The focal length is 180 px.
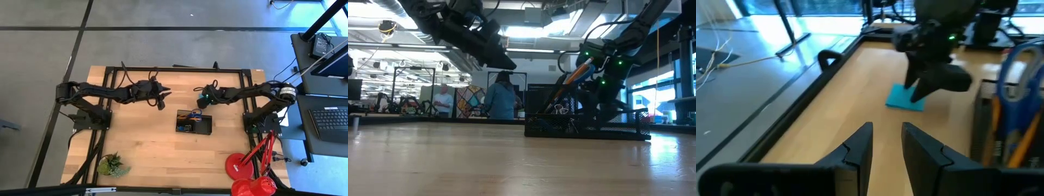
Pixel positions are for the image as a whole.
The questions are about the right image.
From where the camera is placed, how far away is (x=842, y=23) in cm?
321.9

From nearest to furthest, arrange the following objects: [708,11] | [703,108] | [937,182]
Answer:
[937,182] < [703,108] < [708,11]

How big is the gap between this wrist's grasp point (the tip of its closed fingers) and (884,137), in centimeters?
20.7

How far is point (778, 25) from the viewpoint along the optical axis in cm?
350.8

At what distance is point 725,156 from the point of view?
4.367ft

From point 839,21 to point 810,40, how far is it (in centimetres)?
79.0

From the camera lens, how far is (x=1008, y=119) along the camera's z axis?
20.3 centimetres

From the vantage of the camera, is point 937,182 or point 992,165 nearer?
point 937,182

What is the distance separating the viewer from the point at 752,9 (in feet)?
12.359

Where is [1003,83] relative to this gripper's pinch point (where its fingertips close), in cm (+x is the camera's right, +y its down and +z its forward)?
(14.2, -3.8, 9.2)

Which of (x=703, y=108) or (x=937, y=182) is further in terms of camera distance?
(x=703, y=108)

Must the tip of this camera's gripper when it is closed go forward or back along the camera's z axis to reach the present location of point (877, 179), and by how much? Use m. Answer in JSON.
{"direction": "forward", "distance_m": 0.147}

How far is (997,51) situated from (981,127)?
31.8 cm

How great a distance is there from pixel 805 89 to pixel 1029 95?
15.53 inches

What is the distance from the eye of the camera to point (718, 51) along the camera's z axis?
9.459 feet

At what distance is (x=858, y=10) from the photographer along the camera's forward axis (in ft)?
10.501

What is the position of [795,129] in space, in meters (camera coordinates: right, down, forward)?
(-0.150, 0.058, 0.346)

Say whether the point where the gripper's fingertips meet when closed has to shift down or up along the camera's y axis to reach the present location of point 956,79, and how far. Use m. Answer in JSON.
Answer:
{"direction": "up", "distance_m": 0.049}

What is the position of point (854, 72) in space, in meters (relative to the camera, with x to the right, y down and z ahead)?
(-0.046, -0.075, 0.475)

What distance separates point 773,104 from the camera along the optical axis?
173.8cm

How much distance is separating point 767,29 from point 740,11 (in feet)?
3.532

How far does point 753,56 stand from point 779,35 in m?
0.763

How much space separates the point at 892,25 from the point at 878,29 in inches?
3.08

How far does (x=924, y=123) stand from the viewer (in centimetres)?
32.5

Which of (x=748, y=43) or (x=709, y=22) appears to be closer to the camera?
(x=748, y=43)

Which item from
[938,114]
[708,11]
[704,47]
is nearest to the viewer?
[938,114]

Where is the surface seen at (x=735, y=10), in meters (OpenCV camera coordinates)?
(-2.934, -1.927, 3.743)
